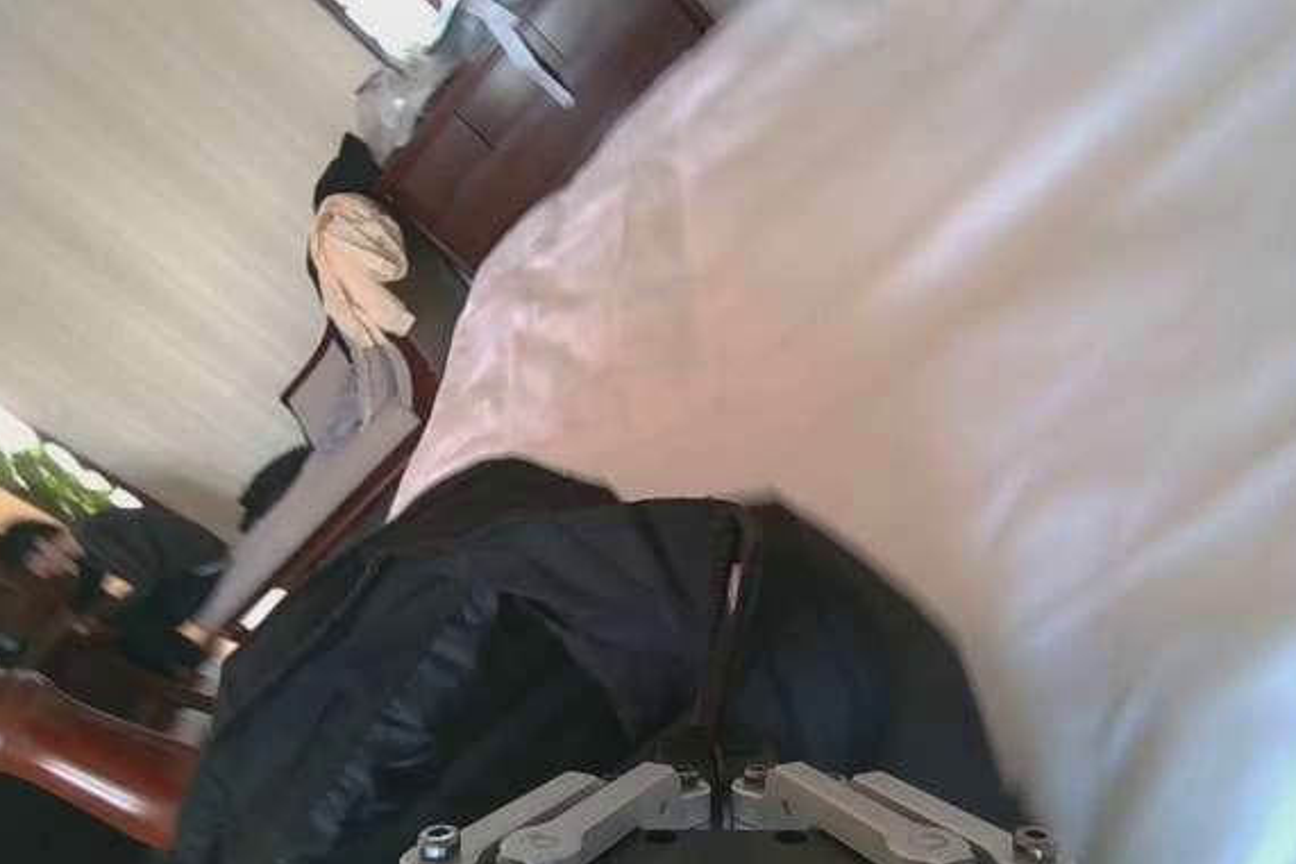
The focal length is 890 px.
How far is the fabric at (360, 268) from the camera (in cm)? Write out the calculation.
Real size ~ 48.4 cm
Edges: (346, 195), (376, 346)
Apparent size = sqrt((376 - 346)**2 + (346 - 195)**2) = 154 px
Distance from the camera = focal length * real size / apparent size = 890 * 48.4 / 154 = 279.7 cm
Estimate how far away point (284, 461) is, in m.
4.114
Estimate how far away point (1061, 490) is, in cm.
33.8
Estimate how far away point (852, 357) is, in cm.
50.5
